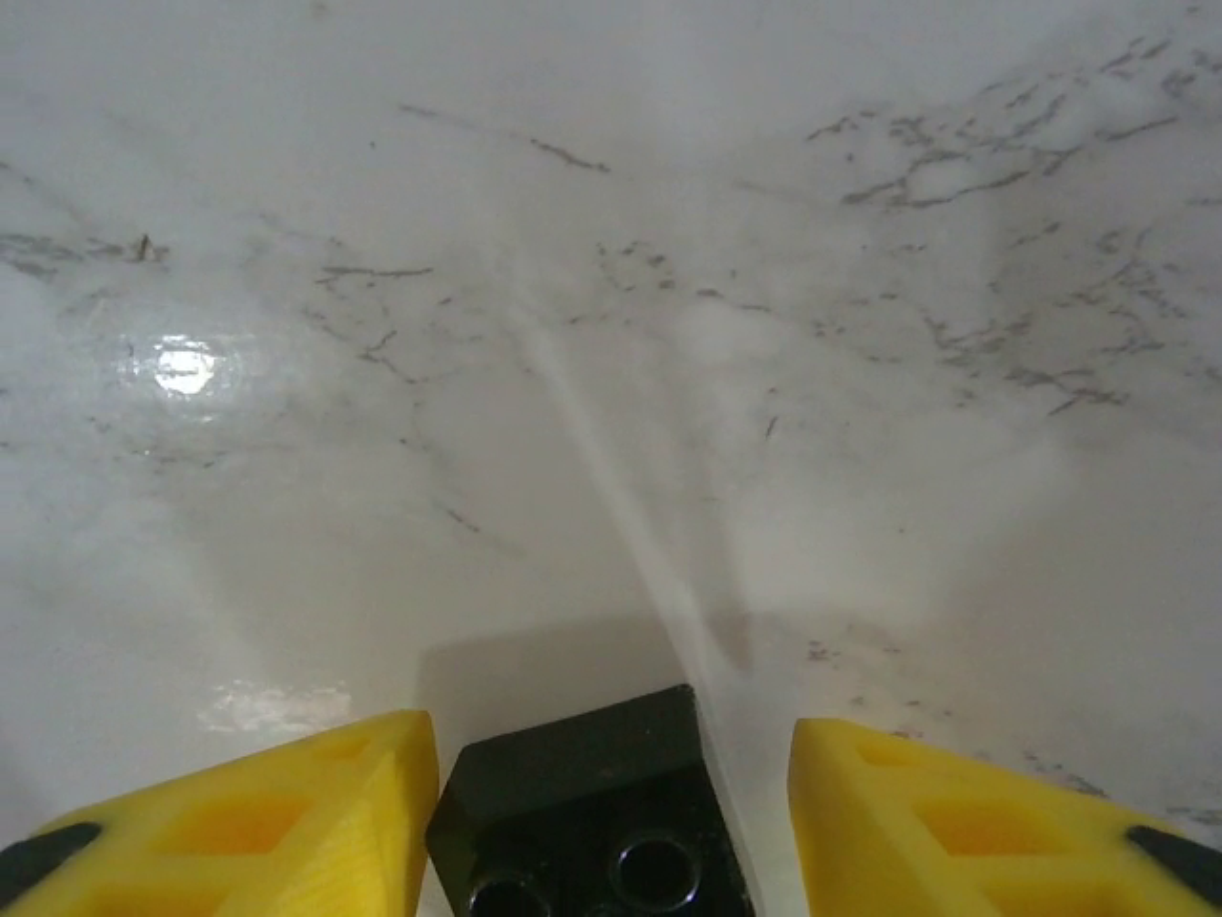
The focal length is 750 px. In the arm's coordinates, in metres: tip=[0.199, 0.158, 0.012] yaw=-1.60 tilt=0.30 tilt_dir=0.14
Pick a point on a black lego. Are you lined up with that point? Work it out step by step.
Black lego: at (575, 791)
Where the gripper would land: (615, 754)
Gap right in the image ≈ -0.003 m
Gap up in the image ≈ 0.003 m
Image right, in the arm's axes = (cos(yaw), sin(yaw)) = (cos(-1.60), sin(-1.60)) = (-0.029, -1.000)
Image up, in the arm's axes = (-sin(yaw), cos(yaw)) = (1.000, -0.029)
Move = gap right × image right + gap up × image up = -0.003 × (-0.029, -1.000) + 0.003 × (1.000, -0.029) = (0.003, 0.003) m
Goal = tip + move = (0.199, 0.158) + (0.003, 0.003) = (0.202, 0.161) m
Length of the move = √(0.003² + 0.003²) = 0.004 m
Lined up (within 0.02 m)? 0.004 < 0.02, so yes
